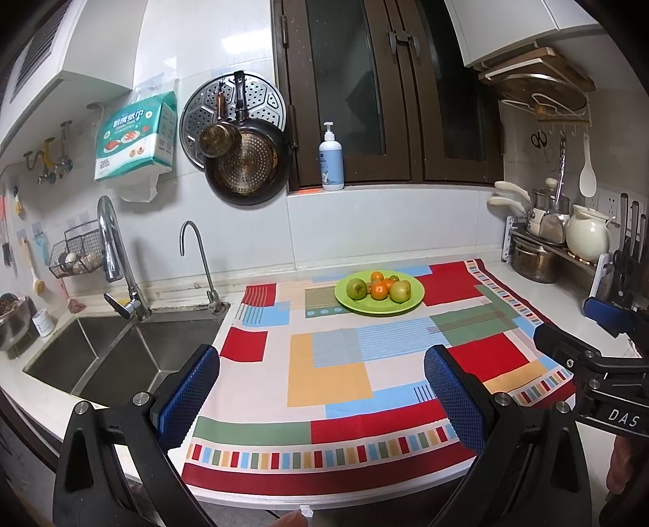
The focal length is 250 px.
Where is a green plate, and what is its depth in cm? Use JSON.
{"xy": [368, 306], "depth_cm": 54.4}
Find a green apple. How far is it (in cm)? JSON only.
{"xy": [357, 288], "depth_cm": 56.9}
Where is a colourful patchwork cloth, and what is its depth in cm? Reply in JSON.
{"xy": [321, 401], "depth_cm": 33.2}
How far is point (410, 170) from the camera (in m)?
0.67
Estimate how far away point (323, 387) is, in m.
0.36
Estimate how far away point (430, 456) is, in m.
0.22
